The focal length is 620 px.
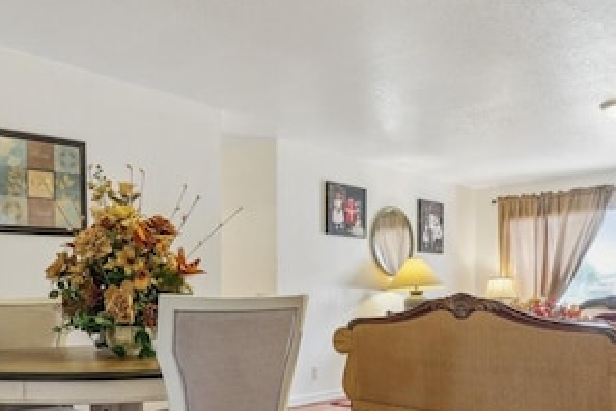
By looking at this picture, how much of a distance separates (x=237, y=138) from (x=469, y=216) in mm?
3627

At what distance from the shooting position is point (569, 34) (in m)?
3.48

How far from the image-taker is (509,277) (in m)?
7.39

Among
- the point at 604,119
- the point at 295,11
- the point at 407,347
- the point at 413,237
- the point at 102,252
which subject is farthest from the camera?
the point at 413,237

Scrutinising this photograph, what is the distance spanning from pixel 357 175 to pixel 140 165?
2.75 meters

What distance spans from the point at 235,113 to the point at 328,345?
7.72 feet

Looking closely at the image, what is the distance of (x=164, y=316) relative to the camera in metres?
1.52

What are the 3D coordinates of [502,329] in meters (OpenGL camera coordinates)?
(1.16, -0.75, -3.72)

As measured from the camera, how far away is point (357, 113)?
15.6 feet

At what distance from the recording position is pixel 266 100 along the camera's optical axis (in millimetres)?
4399

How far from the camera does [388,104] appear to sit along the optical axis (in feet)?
15.1

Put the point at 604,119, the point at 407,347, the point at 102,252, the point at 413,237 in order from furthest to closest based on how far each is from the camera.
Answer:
1. the point at 413,237
2. the point at 604,119
3. the point at 407,347
4. the point at 102,252

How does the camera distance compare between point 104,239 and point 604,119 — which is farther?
point 604,119

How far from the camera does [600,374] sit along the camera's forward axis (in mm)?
3382

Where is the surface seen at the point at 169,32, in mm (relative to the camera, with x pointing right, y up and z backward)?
(-722, 867, -3277)

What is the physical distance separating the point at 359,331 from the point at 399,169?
8.78ft

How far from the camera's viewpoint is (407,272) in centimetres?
616

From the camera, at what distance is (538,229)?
7.26 m

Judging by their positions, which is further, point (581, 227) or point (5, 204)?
point (581, 227)

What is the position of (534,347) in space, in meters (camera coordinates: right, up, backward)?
(1.29, -0.83, -3.58)

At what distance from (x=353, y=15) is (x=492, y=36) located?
80cm

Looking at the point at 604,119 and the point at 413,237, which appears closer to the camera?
the point at 604,119

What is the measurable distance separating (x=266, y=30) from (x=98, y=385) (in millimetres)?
2164
